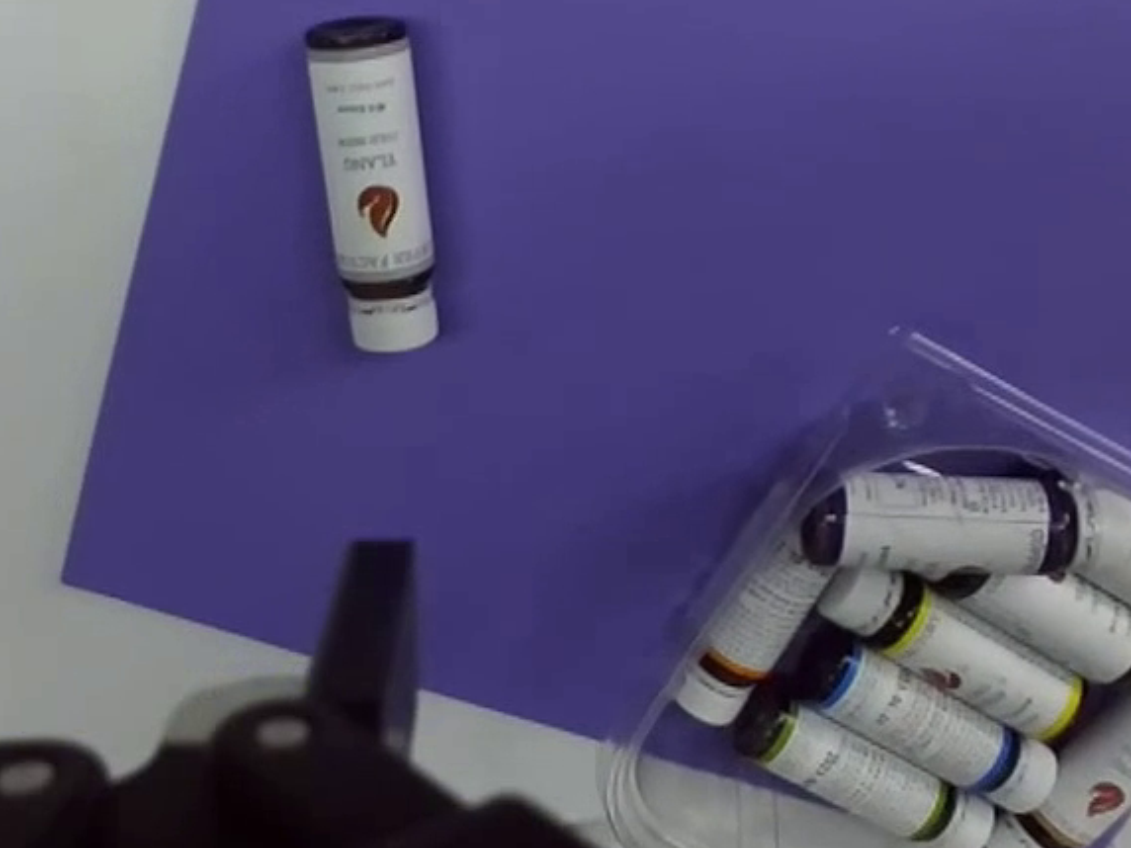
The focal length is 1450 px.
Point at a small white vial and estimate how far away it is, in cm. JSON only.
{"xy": [360, 68], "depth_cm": 32.9}
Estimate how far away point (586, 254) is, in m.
0.37
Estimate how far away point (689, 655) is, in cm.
40.4
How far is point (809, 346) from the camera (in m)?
0.38
